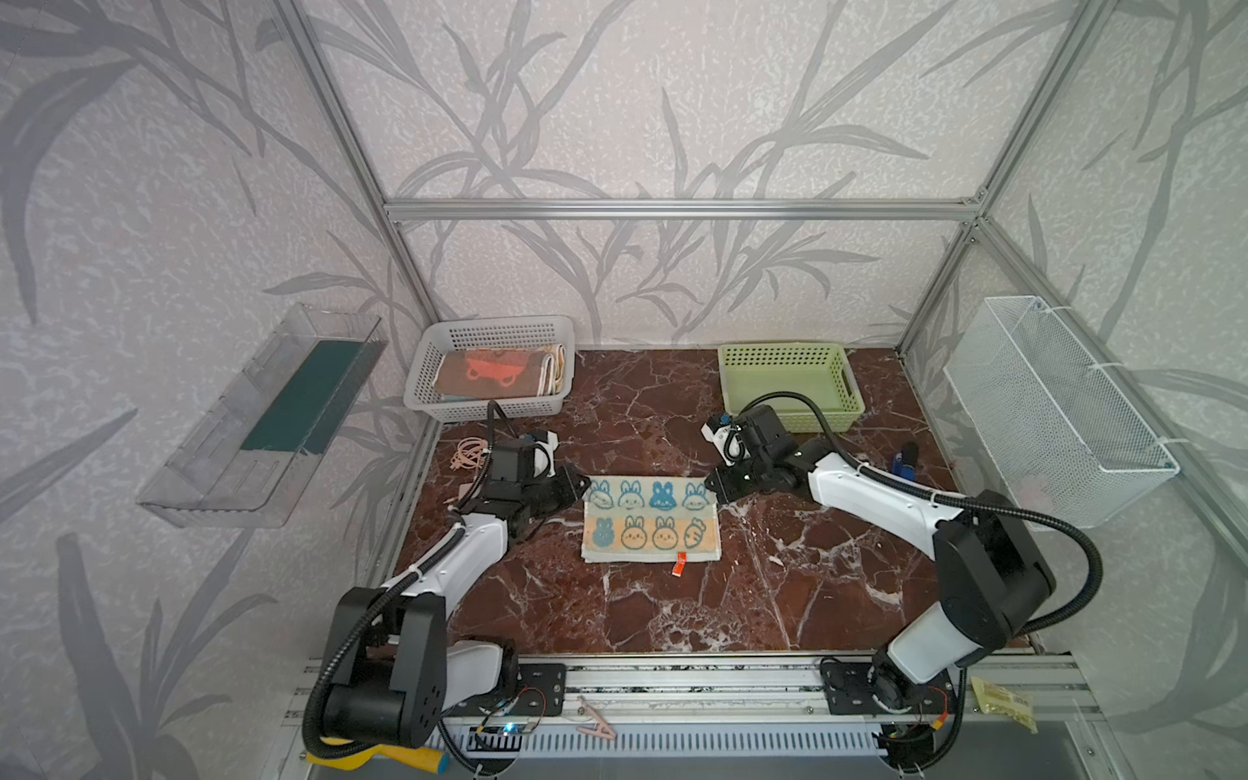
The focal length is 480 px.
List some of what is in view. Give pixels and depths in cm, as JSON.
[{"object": "orange rabbit pattern towel", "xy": [553, 374], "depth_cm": 110.3}, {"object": "red orange towel in basket", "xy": [480, 373], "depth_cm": 110.8}, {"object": "yellow paper tag", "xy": [988, 698], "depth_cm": 74.1}, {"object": "white wire mesh basket", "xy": [1088, 463], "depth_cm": 61.7}, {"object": "pink clothespin", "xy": [603, 730], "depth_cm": 71.5}]
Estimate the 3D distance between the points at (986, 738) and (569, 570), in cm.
70.4
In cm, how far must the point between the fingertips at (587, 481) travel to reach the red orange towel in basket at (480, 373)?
40.6
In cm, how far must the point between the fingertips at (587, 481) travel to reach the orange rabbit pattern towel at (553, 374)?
31.0
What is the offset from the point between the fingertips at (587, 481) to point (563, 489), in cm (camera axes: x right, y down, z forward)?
-2.7, -0.5, -10.0
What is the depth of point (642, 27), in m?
0.759
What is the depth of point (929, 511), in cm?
49.9
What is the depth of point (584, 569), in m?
0.885
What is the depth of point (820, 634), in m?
0.819
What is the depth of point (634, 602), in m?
0.848
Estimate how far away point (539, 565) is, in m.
0.892
